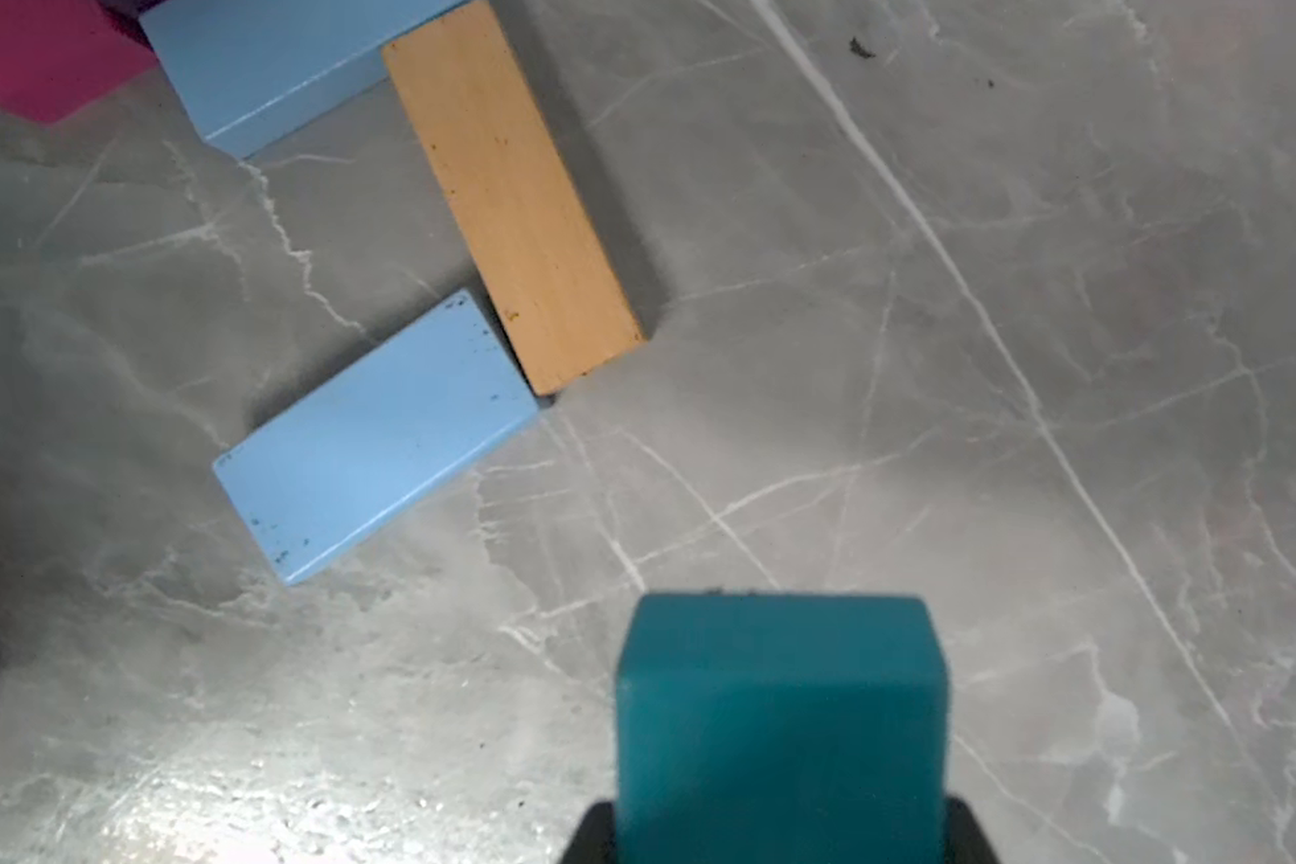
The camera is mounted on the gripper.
### After turning the image 90 degrees counterclockwise, is the blue block at (266, 41) above or below the teal block at (776, 697)? Answer in JSON.
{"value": "below"}

### If the image's left-right axis were kept as is, which side of the light blue brick at (434, 400) would the teal block at (776, 697) be on: left or right? Answer in JSON.
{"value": "right"}

### If this photo were turned upside down, which would then appear lower in it: the teal block at (776, 697) or the light blue brick at (434, 400)? Answer in JSON.
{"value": "the light blue brick"}

### If something moved straight from the lens to each object at the same pace, which trip, to the blue block at (266, 41) or the teal block at (776, 697), would be quicker? Answer in JSON.
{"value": "the teal block"}

### Which of the blue block at (266, 41) or the teal block at (776, 697) would a ball rolled straight from the camera at constant speed take longer to hit, if aimed at each in turn? Answer in JSON.
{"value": "the blue block"}

### Suppose a toy car drives from the blue block at (266, 41) straight to the photo's left side. Does it have to cross the middle of the photo? Answer in JSON.
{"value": "no"}

